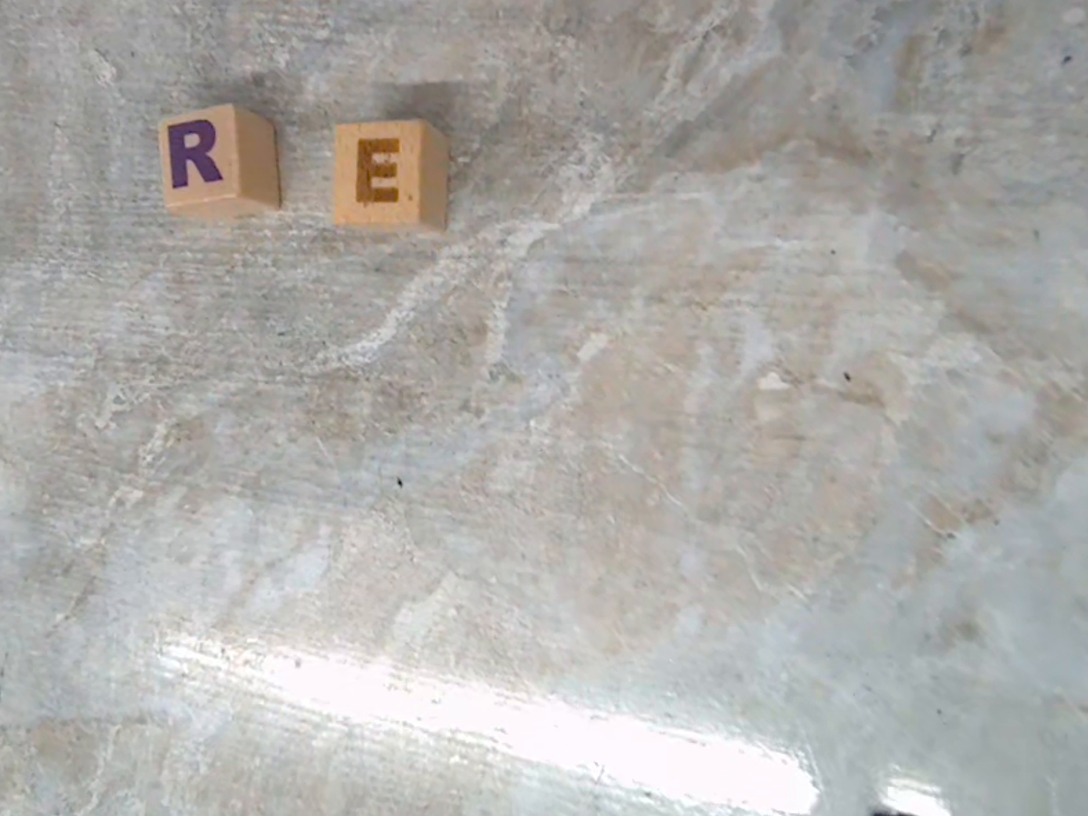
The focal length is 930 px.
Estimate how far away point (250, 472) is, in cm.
33.1
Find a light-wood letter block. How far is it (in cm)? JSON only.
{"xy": [218, 147], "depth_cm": 30.3}
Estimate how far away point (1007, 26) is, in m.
0.261
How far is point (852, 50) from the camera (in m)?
0.273
